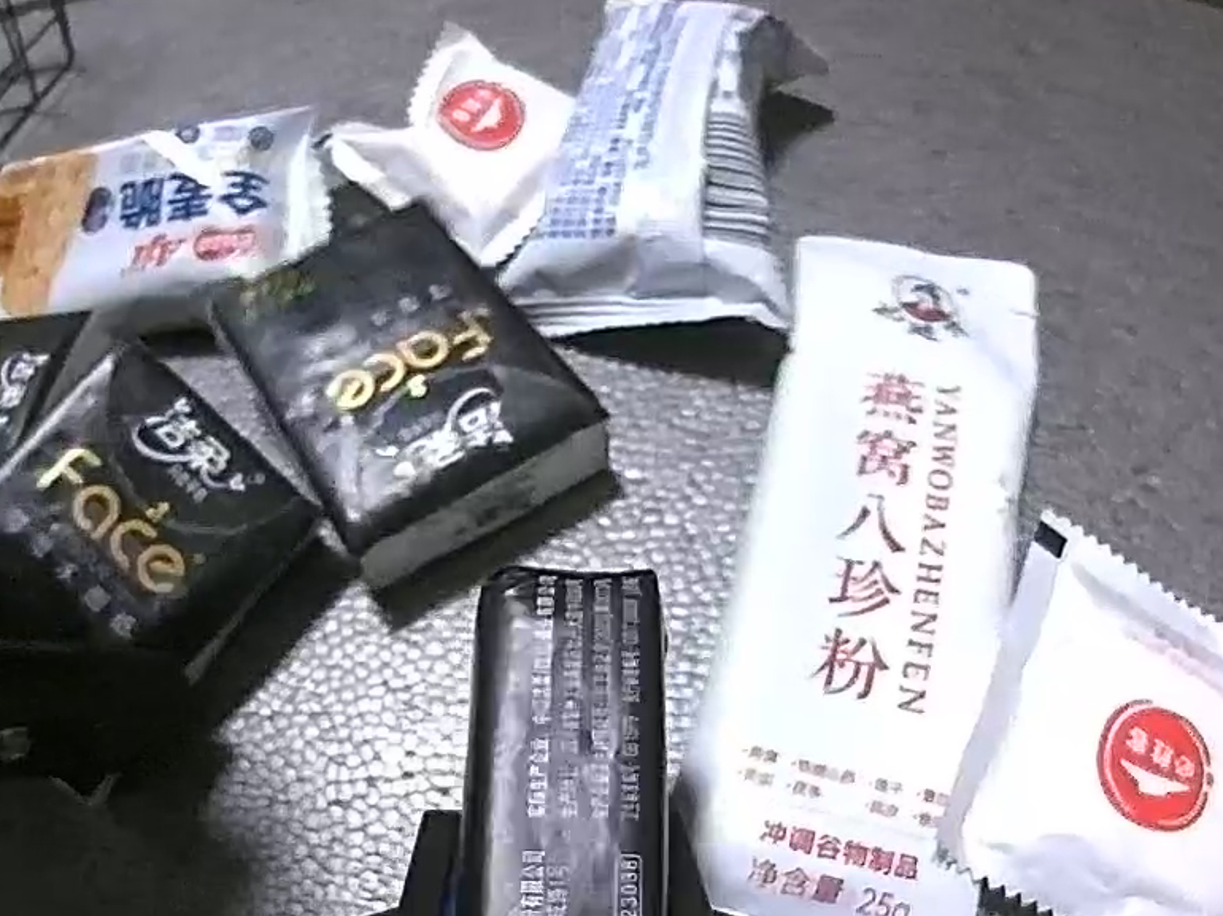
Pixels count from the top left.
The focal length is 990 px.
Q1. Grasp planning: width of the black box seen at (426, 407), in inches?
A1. roughly 1.8 in

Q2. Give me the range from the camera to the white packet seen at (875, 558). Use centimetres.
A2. roughly 15.5 cm

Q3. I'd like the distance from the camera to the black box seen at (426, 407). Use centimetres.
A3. roughly 16.4 cm

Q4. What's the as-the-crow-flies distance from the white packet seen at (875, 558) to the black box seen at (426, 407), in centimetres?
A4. roughly 7.9 cm

